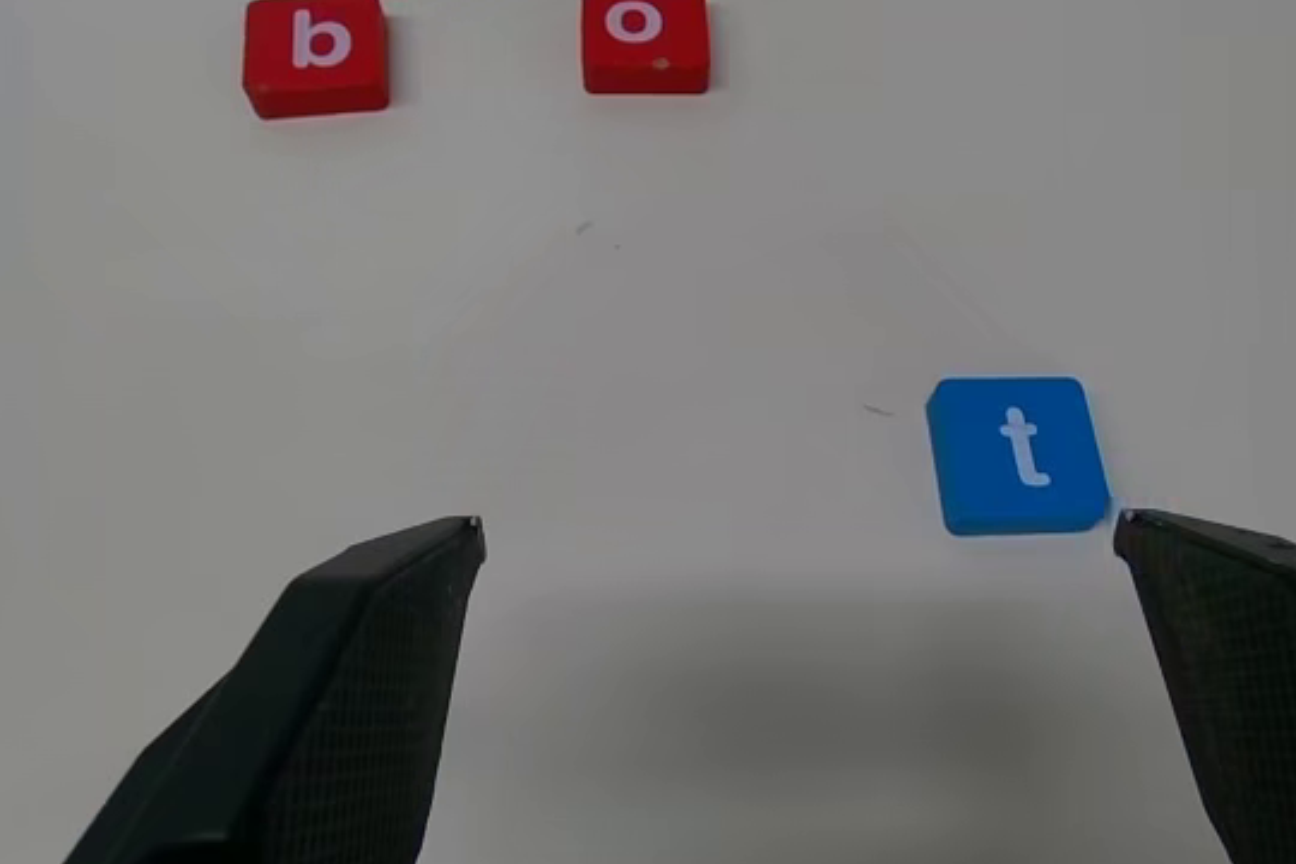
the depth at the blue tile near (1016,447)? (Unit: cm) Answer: 18.7 cm.
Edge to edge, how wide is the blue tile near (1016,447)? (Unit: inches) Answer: 1.3 in.
